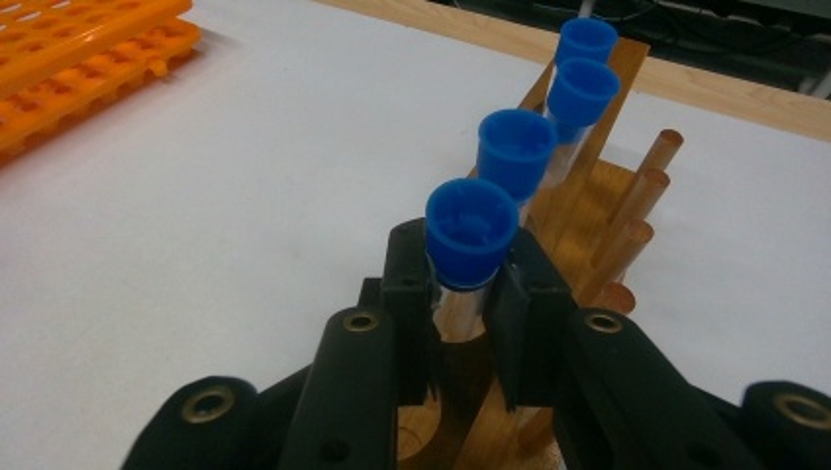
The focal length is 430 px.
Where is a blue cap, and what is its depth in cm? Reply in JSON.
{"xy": [471, 198], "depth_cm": 7.9}
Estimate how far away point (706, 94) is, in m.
0.352
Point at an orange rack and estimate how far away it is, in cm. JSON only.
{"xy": [81, 46], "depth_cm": 26.7}
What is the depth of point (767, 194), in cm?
25.3
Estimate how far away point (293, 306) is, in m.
0.205
